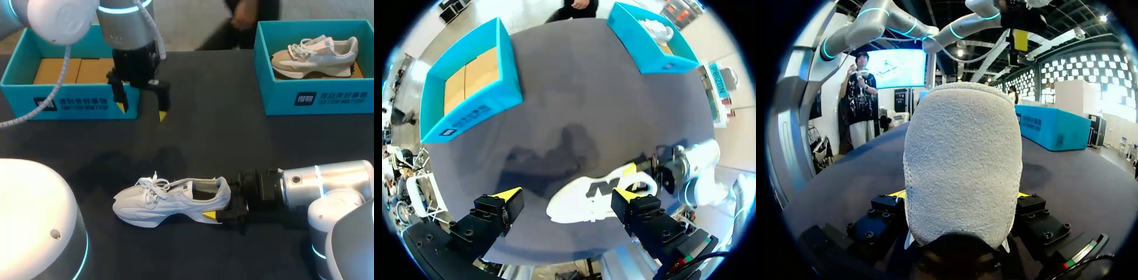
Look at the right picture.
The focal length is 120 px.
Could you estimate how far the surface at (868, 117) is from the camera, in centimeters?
about 104.0 cm
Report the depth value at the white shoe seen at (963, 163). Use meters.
about 0.058 m
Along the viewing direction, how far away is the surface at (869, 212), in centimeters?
about 5.7 cm
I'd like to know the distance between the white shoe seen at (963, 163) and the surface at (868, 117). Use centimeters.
about 141.7 cm
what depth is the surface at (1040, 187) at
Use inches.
about 6.5 in
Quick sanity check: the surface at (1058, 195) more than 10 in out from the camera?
nope
